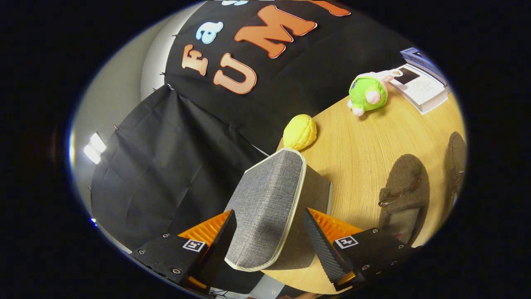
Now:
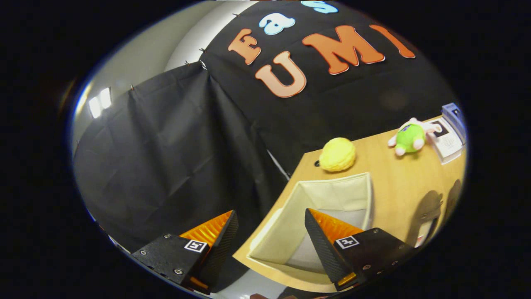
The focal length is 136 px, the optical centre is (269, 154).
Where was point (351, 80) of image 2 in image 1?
[295, 56]
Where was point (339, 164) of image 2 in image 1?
[298, 142]
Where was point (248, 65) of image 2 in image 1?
[204, 76]
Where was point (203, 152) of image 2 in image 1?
[193, 162]
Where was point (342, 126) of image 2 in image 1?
[306, 102]
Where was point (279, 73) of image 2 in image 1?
[231, 74]
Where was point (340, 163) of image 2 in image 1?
[299, 141]
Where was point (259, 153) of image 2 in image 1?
[243, 150]
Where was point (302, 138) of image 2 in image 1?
[275, 125]
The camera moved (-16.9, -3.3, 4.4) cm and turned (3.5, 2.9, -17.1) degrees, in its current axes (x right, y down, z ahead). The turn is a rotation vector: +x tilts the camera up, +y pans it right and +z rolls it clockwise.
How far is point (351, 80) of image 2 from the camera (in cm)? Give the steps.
Match in image 1: (295, 56)
Lens distortion: too large to triangulate
Depth: about 49.1 cm
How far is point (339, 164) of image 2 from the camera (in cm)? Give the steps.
Match in image 1: (298, 142)
Lens distortion: too large to triangulate
Depth: about 46.7 cm
